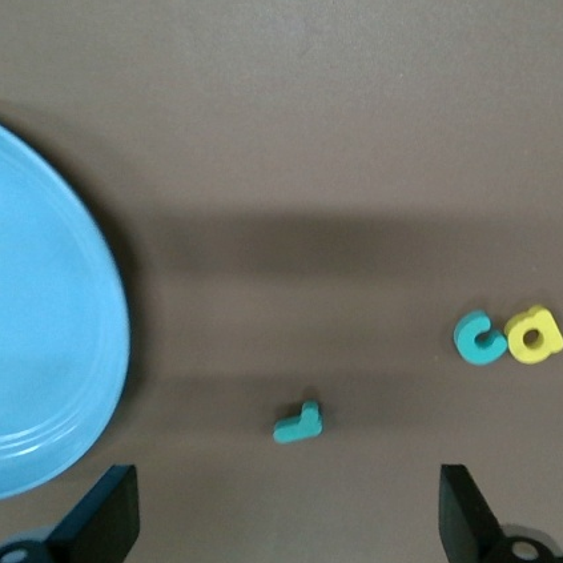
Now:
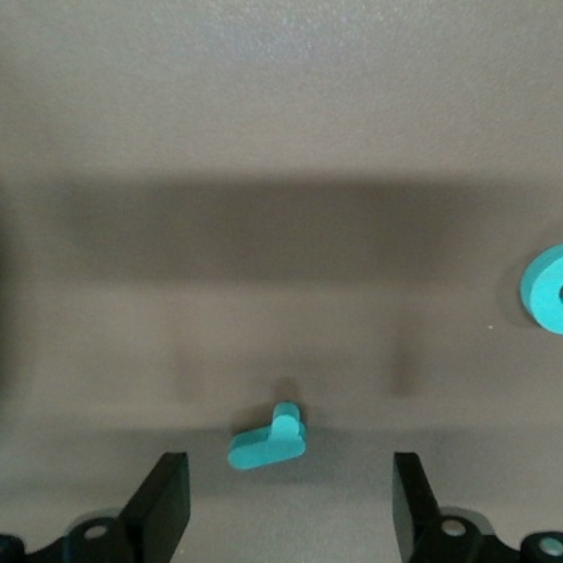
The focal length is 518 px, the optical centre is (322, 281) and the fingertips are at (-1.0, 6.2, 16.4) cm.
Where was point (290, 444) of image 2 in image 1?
[312, 427]
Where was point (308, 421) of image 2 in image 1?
[323, 413]
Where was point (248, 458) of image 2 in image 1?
[285, 435]
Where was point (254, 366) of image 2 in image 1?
[292, 375]
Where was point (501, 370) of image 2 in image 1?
[441, 385]
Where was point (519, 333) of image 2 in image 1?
[452, 363]
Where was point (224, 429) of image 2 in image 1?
[271, 416]
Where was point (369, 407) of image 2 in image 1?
[360, 407]
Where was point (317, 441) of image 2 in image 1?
[328, 427]
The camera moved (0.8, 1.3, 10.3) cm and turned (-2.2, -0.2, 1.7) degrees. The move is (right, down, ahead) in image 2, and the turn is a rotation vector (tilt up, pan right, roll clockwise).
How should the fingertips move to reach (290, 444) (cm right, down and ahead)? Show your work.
Same point in image 1: (312, 427)
Lens distortion: small
Without the rotation = (312, 427) rotated by (2.2, 0.2, -1.7) degrees = (318, 406)
Parallax in y = 406 - 444 = -38 px
Pixels from centre = 406 - 281 = 125 px
Depth = (focal length * move down - pixels from centre * move ahead) / parallax = (518 * 1.3 - 125 * 10.3) / (-38) = (673.4 - 1287.5) / (-38) = -614.1 / (-38) = 16.2 cm
Right of the camera = (x - centre x) * depth / focal length = (290 - 322) * 16.2 / 518 = -1.0 cm
Down from the camera = (y - centre y) * depth / focal length = (444 - 281) * 16.2 / 518 = 5.1 cm
From the fingertips = (right, down, depth) - fingertips = (-1.0, 5.1, 16.2) - (-1.0, 6.2, 16.4) = (0.0, -1.1, -0.2) cm
Between the fingers? maybe
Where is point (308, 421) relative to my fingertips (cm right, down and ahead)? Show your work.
Same point in image 1: (323, 413)
Lens distortion: small
Without the rotation = (323, 413) rotated by (2.2, 0.2, -1.7) degrees = (328, 392)
Parallax in y = 392 - 421 = -29 px
Pixels from centre = 392 - 281 = 111 px
Depth = (focal length * move down - pixels from centre * move ahead) / parallax = (518 * 1.3 - 111 * 10.3) / (-29) = (673.4 - 1143.3) / (-29) = -469.9 / (-29) = 16.2 cm
Right of the camera = (x - centre x) * depth / focal length = (308 - 322) * 16.2 / 518 = -0.4 cm
Down from the camera = (y - centre y) * depth / focal length = (421 - 281) * 16.2 / 518 = 4.4 cm
From the fingertips = (right, down, depth) - fingertips = (-0.4, 4.4, 16.2) - (-1.0, 6.2, 16.4) = (0.6, -1.8, -0.2) cm
Between the fingers? no
